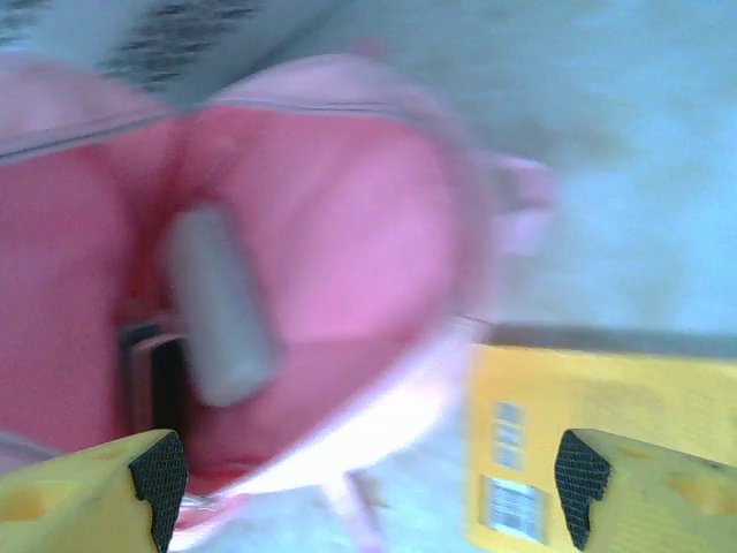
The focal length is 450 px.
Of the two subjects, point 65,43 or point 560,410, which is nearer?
point 560,410

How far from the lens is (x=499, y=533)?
30.7cm

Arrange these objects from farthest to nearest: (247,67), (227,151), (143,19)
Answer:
(247,67) > (143,19) > (227,151)

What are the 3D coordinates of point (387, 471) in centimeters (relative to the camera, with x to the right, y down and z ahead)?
(1.5, 15.5, 36.9)

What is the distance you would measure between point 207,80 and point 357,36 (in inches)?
7.89

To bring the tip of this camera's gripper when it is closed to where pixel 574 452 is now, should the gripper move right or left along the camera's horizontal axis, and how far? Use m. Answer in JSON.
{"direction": "right", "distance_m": 0.039}

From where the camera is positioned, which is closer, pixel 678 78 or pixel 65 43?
pixel 678 78

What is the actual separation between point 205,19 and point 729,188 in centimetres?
46.8

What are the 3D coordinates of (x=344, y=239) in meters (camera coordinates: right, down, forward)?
(-0.016, -0.029, 0.312)

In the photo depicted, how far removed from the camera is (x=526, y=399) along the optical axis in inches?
11.93

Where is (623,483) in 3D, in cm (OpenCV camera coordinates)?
(4.0, 3.2, 7.0)

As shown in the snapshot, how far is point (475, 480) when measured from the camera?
31.7cm

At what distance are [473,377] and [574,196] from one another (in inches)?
5.71

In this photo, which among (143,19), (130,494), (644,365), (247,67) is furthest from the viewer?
(247,67)

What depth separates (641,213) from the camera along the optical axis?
11.50 inches

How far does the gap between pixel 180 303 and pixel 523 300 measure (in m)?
0.258

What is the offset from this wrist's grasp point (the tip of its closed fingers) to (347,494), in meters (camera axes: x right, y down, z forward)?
(-0.019, 0.147, 0.293)

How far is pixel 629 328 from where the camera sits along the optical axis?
29.0 cm

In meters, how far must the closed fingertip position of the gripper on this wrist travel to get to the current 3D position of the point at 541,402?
0.239

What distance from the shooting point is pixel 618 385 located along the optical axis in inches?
10.85

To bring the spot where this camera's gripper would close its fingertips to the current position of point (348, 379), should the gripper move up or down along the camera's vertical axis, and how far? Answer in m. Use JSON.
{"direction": "down", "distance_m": 0.029}

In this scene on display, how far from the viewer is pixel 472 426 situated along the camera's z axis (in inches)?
12.63

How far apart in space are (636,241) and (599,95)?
106 millimetres

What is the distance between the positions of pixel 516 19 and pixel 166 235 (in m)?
0.325

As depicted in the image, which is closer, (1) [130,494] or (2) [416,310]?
(1) [130,494]

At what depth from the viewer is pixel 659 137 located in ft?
0.955

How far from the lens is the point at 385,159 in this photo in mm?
292
